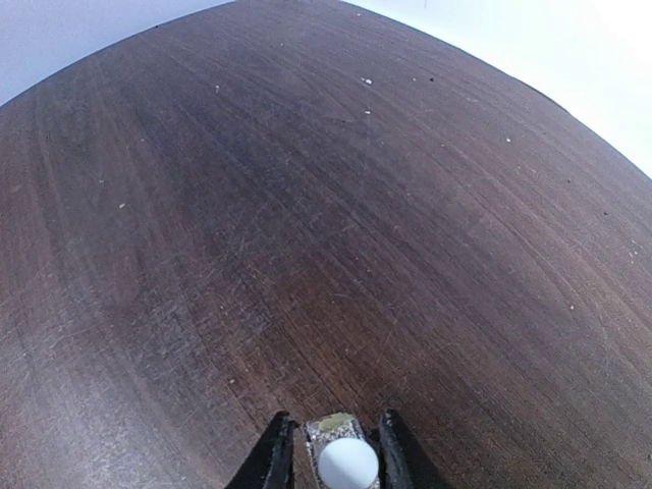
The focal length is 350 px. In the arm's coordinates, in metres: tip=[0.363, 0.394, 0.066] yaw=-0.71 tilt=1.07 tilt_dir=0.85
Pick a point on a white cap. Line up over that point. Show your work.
White cap: pixel (347, 466)
Going straight down, the gripper lands at: (333, 441)
Gap right in the picture ≈ 0.001 m
Gap up in the picture ≈ -0.012 m
Picture right, in the arm's axes = (cos(yaw), sin(yaw)) = (cos(-0.71), sin(-0.71)) = (0.758, -0.652)
Picture up, in the arm's axes = (-sin(yaw), cos(yaw)) = (0.652, 0.758)
Move = gap right × picture right + gap up × picture up = 0.001 × (0.758, -0.652) + (-0.012) × (0.652, 0.758) = (-0.007, -0.010) m
Target = tip + move = (0.363, 0.394) + (-0.007, -0.010) = (0.356, 0.384) m
Distance to move = √((-0.007)² + (-0.010)²) = 0.012 m
Lined up to begin with (within 0.02 m)? 0.012 < 0.02, so yes
